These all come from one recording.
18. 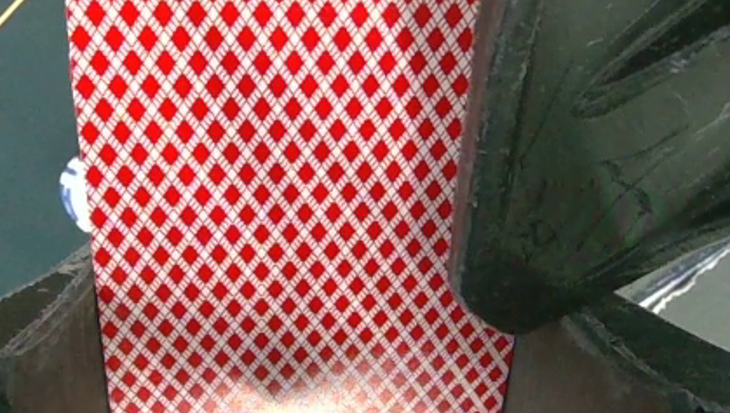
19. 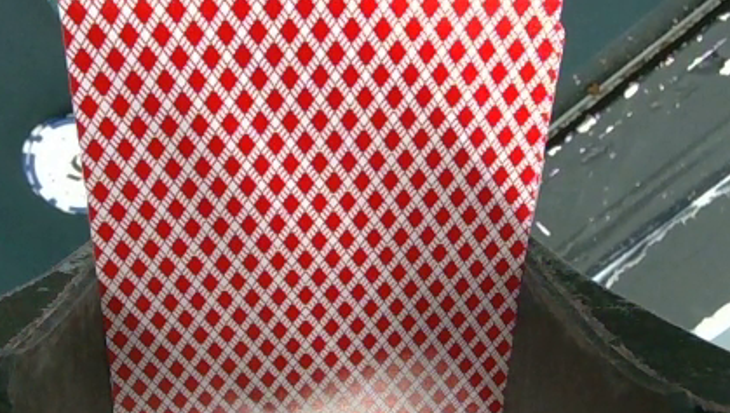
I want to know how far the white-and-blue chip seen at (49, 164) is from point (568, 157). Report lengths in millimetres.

219 millimetres

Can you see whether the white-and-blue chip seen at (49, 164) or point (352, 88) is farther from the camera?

the white-and-blue chip seen at (49, 164)

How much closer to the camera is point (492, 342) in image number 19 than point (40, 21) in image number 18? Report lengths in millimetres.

161 millimetres

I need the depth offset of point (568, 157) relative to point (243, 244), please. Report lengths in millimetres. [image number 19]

229 millimetres

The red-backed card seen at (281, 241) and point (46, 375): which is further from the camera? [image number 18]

the red-backed card seen at (281, 241)

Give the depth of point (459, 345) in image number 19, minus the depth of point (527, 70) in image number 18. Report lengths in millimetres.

48 millimetres

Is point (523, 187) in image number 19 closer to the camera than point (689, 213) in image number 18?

no

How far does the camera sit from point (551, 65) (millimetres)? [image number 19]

100 millimetres

